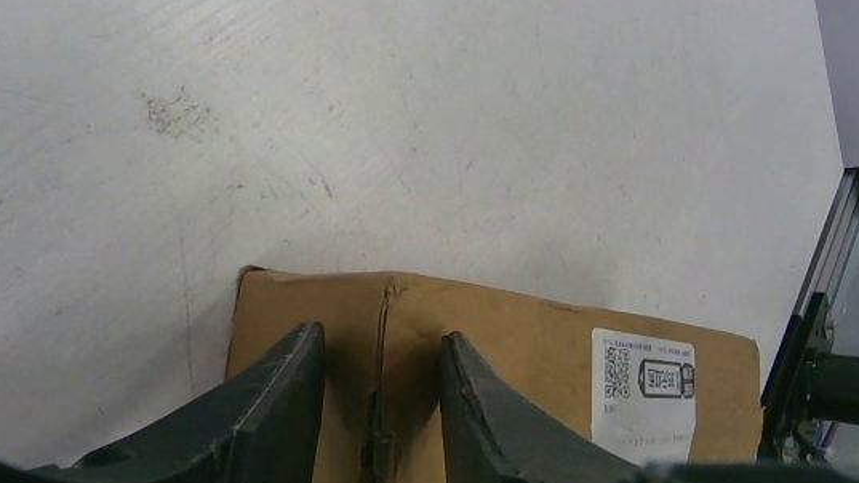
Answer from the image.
- distance from fingertips to the box at x=600, y=368, in metres? Use a full sentence.
- The Euclidean distance from the gripper fingertips to the box at x=600, y=368 is 0.081 metres.
- Do you know how far the fingertips are from the white printed label at x=643, y=376, in metres? Use a full sentence.
- The white printed label at x=643, y=376 is located 0.108 metres from the end effector's fingertips.
